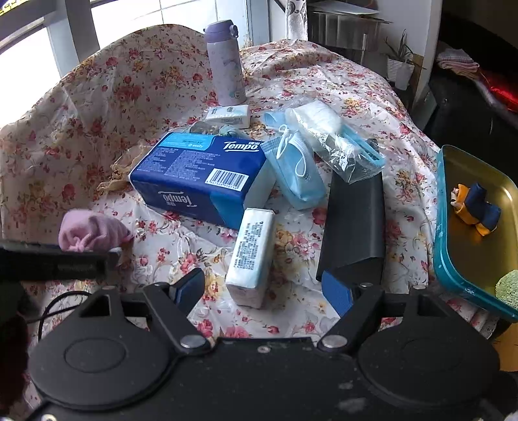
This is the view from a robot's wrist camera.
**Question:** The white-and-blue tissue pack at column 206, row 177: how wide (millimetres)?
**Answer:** 100

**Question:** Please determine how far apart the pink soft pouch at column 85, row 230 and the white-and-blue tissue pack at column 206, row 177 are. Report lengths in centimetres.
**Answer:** 14

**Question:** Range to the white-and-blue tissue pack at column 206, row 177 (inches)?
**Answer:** 9

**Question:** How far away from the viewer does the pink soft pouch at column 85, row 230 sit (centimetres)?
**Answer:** 19

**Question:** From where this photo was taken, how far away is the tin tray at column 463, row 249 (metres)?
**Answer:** 0.24

